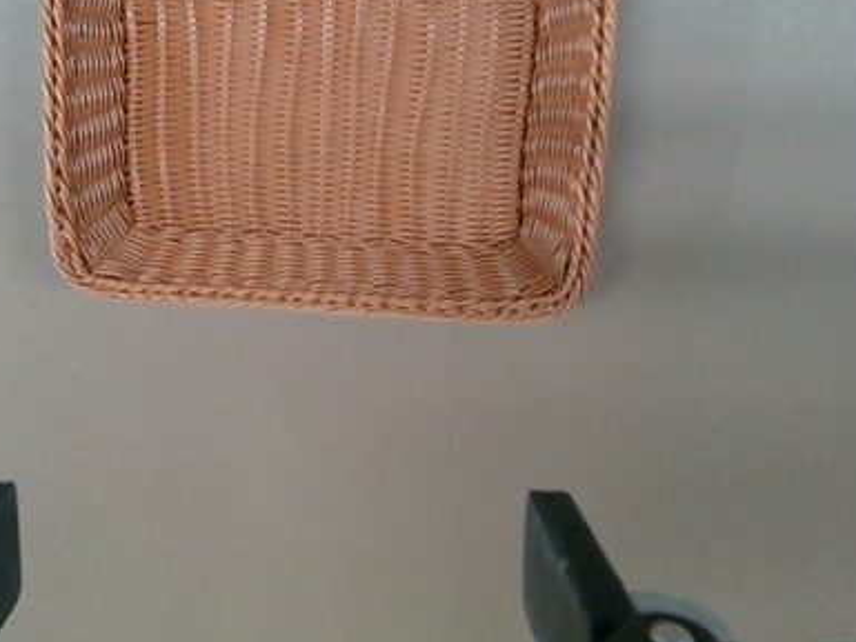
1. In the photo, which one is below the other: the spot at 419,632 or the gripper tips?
the spot at 419,632
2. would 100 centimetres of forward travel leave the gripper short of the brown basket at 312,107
no
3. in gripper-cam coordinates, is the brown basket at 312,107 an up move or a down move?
up
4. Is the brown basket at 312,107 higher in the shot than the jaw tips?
yes
